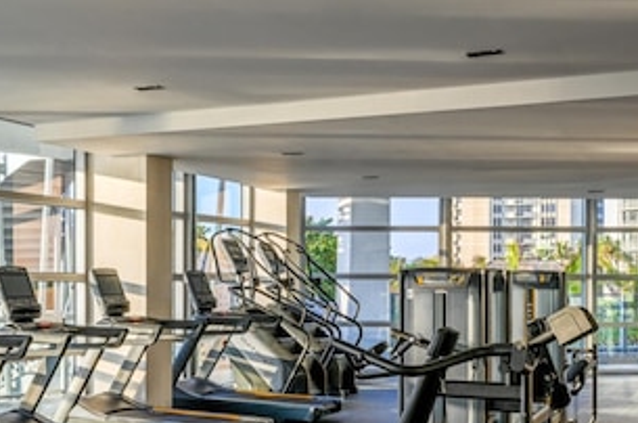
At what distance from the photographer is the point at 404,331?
5322 millimetres

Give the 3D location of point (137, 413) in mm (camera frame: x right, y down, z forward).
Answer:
(-1500, 1660, 7725)

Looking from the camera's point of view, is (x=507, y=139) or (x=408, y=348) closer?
(x=408, y=348)

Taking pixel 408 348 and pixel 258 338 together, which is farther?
pixel 258 338

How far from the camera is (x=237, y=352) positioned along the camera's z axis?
10.0m

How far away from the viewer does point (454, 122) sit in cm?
728

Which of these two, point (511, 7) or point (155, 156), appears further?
point (155, 156)

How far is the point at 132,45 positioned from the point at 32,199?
357 cm

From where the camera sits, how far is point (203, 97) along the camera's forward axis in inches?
279

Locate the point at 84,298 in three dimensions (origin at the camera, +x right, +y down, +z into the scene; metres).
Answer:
(-2.29, 0.85, 9.25)

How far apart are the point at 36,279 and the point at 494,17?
529 centimetres

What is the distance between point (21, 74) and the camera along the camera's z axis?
20.6ft

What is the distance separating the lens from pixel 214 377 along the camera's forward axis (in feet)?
36.6

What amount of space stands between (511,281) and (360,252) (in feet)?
25.7

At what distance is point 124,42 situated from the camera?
215 inches

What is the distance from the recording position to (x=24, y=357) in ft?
18.6

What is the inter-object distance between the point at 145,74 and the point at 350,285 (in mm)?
8026

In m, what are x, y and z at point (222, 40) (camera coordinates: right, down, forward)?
(-0.54, -0.94, 5.39)

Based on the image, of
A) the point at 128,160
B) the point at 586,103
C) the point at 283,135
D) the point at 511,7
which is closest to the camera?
the point at 511,7

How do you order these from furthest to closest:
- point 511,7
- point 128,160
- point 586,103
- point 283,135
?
point 128,160, point 283,135, point 586,103, point 511,7

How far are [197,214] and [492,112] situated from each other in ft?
17.2

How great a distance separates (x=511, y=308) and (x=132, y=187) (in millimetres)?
4690

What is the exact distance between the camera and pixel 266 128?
762 centimetres
